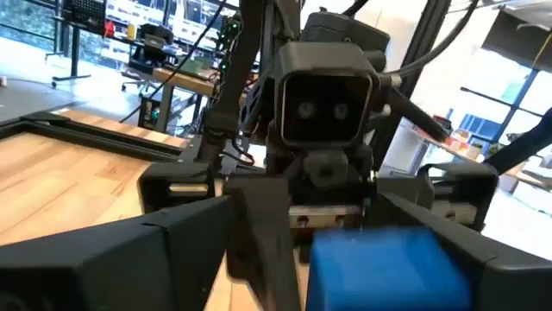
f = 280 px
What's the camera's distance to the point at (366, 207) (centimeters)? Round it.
15 centimeters.

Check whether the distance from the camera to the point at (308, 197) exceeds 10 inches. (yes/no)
No.

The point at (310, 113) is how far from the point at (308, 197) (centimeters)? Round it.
5 centimeters.

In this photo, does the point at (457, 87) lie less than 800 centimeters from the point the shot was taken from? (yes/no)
Yes.

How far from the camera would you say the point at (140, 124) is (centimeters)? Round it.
239 centimeters.

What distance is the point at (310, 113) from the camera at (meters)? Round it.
0.14 meters.

